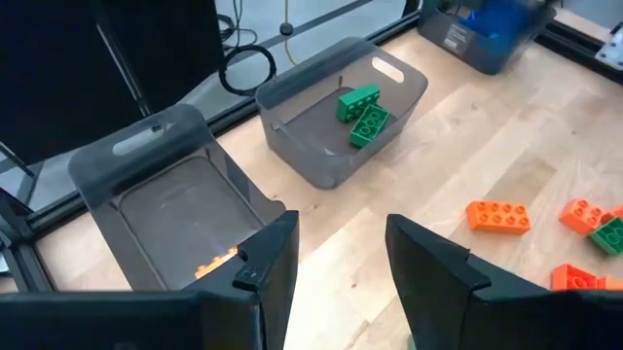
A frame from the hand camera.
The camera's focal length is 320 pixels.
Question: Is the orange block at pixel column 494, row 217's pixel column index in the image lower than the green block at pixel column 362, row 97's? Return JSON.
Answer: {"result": "no"}

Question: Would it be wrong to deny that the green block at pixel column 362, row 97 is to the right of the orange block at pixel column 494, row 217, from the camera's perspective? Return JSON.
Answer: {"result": "no"}

